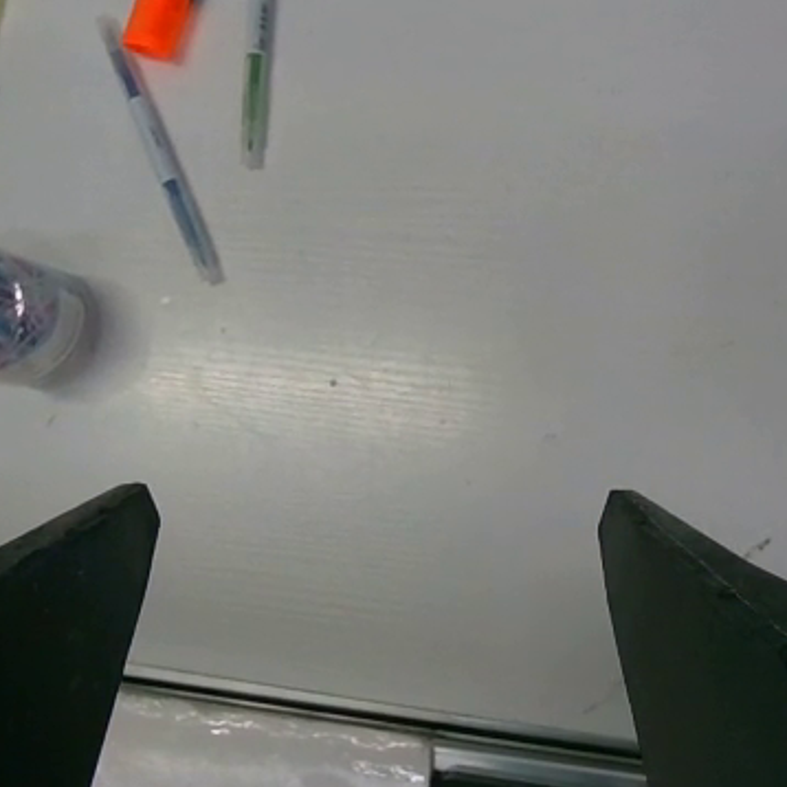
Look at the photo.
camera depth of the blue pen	419 millimetres.
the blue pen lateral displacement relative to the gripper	127 millimetres to the left.
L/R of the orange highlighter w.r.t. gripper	Left.
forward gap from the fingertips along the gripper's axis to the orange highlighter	323 millimetres.
